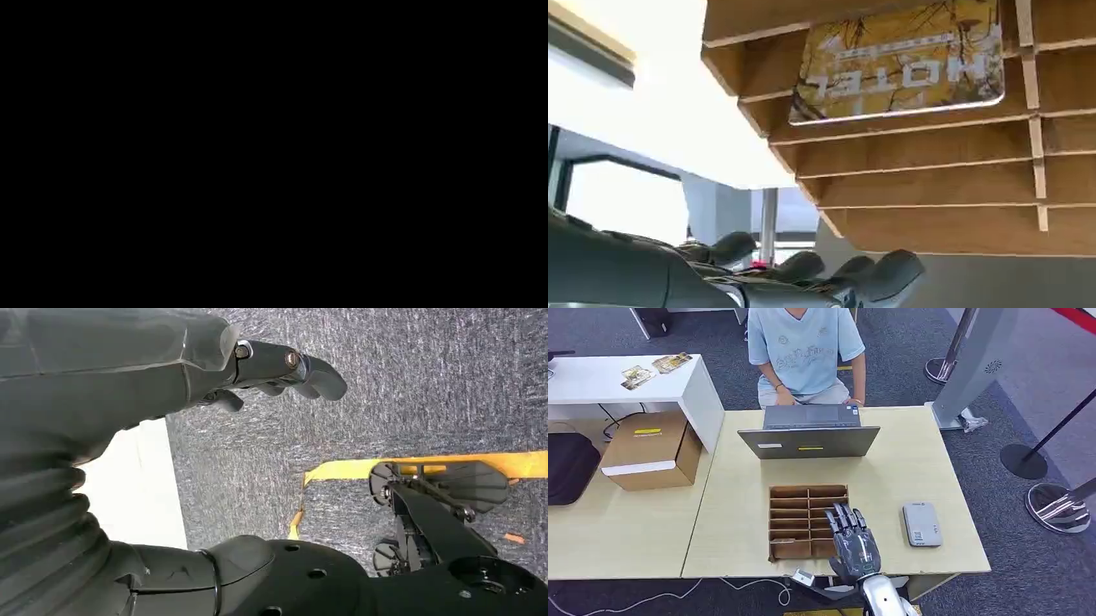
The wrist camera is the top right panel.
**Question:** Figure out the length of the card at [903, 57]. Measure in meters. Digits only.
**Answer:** 0.052

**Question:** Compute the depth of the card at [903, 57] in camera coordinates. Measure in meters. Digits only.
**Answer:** 0.113

